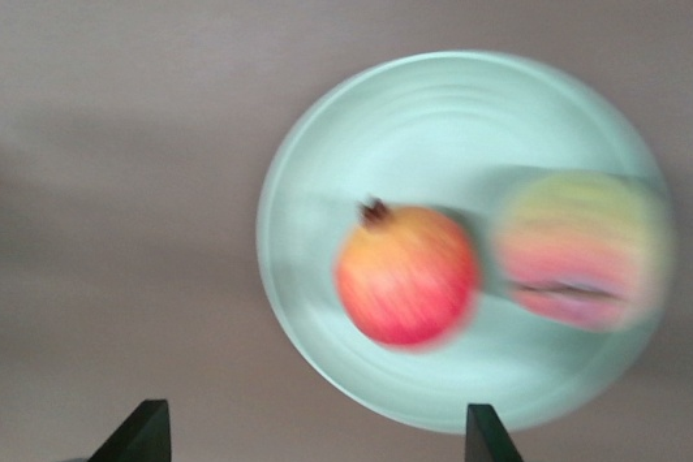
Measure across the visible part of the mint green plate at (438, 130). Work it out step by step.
Real span ≈ 22.5 cm
Opposite edges: (450, 431), (469, 53)
Span in the image = √((469 − 450)² + (431 − 53)²) = 378 px
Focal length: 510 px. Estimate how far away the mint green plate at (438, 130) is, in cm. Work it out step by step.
Distance from the camera = focal length × real span / span in the image = 510 × 22.5 / 378 = 30.4 cm
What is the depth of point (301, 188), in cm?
30.7
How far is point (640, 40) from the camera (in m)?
0.257
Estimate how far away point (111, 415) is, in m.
0.397
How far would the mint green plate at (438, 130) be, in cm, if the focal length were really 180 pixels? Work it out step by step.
Distance from the camera = focal length × real span / span in the image = 180 × 22.5 / 378 = 10.7 cm
